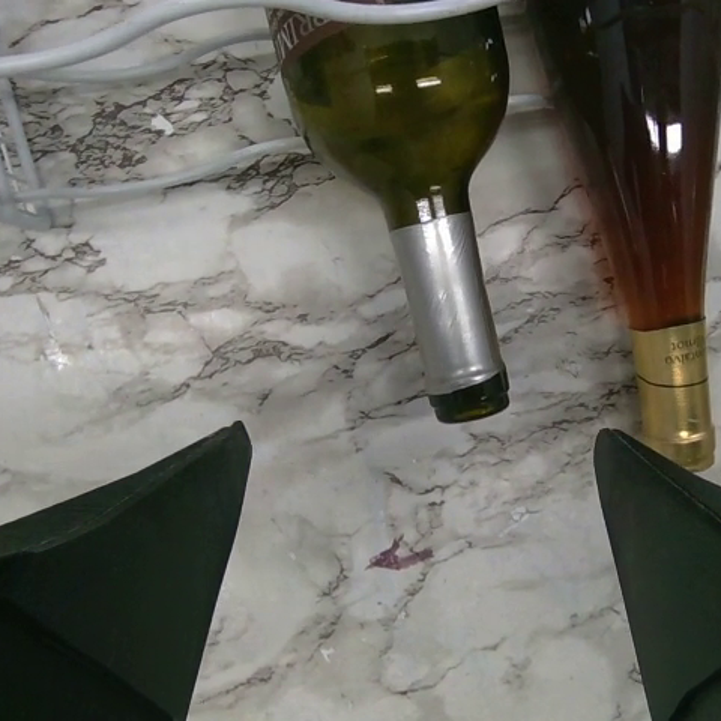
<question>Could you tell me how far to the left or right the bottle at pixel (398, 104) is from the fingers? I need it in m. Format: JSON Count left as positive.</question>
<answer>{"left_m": 0.008}</answer>
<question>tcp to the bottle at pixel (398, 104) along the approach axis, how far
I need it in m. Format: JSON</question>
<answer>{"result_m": 0.092}</answer>
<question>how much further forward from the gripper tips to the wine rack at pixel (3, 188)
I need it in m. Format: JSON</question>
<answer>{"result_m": 0.109}</answer>
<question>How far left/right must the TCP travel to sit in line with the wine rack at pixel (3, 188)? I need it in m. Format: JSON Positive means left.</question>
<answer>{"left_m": 0.158}</answer>
